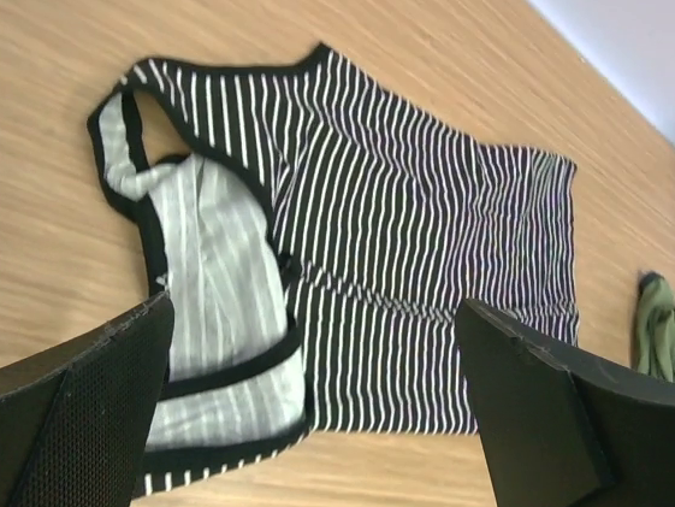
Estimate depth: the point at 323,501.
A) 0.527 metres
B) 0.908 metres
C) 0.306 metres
C)
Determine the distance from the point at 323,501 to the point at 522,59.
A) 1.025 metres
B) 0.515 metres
B)
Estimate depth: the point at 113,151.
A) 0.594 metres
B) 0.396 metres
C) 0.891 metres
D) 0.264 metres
D)
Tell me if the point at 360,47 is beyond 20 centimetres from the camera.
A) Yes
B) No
A)
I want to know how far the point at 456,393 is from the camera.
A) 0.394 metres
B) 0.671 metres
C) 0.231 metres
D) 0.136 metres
A)
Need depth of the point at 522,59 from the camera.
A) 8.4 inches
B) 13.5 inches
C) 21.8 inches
C)
